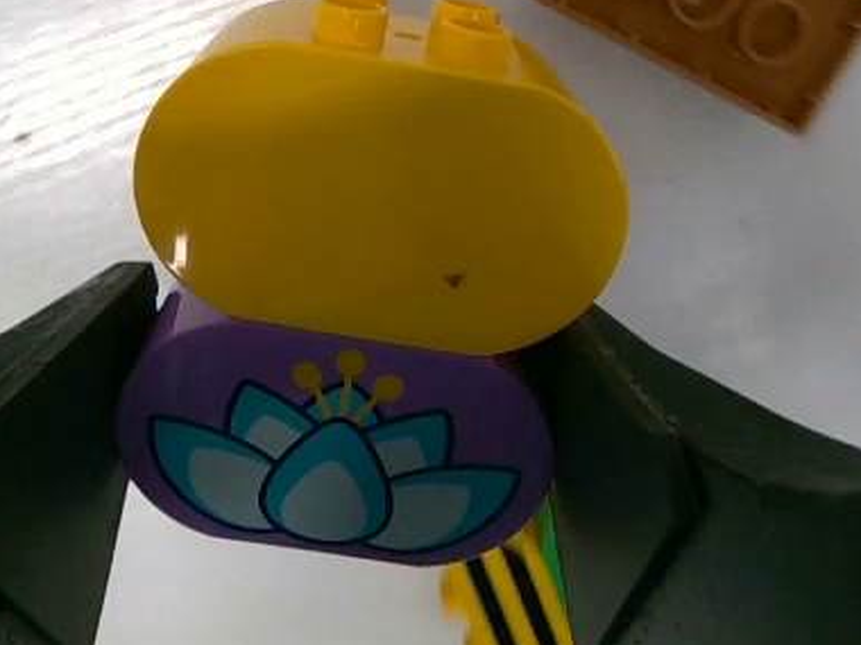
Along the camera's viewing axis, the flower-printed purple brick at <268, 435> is 11.8 cm out.
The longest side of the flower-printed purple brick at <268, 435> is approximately 5.8 cm.
